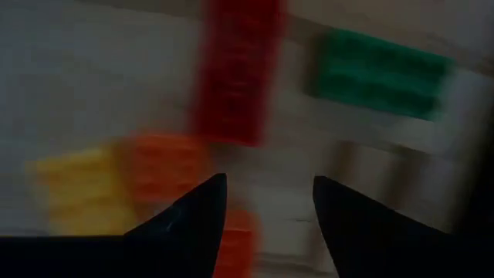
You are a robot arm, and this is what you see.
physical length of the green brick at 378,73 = 6.5 cm
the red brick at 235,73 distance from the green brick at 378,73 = 6.8 cm
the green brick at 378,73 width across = 3.2 cm
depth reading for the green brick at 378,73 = 11.8 cm
